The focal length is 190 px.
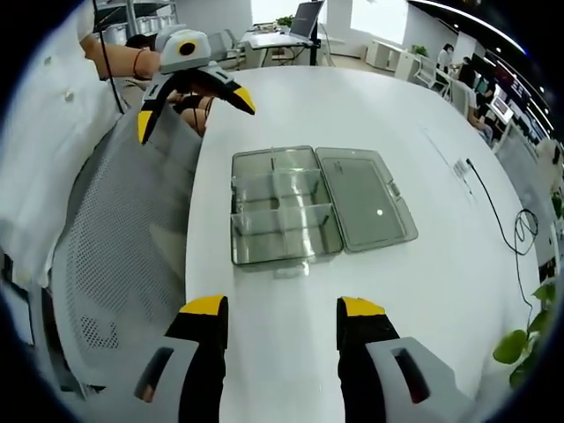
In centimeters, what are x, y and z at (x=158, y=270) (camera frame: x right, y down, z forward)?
(-16.4, 7.3, 19.7)

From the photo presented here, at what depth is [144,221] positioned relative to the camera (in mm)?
212

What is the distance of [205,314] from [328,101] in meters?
0.524

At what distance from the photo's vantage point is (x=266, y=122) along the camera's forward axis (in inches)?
14.71

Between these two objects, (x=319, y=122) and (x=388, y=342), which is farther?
(x=319, y=122)

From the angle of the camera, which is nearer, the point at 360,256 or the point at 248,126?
the point at 360,256

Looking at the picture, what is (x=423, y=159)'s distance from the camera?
0.321 m

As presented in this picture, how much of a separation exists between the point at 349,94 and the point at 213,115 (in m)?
0.402

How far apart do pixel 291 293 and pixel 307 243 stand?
2.63 inches

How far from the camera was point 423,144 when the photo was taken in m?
0.350

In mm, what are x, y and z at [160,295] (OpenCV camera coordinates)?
(-155, 102, 183)

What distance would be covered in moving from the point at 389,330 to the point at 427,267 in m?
0.227

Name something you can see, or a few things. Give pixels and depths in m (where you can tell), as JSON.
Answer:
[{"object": "white workbench", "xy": [264, 106], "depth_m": 0.413}, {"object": "grey mesh chair", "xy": [123, 237]}]

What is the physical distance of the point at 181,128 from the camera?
0.998ft

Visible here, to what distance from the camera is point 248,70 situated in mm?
591

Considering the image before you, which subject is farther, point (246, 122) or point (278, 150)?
point (246, 122)

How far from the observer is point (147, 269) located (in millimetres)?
185

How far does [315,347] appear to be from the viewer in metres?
0.173
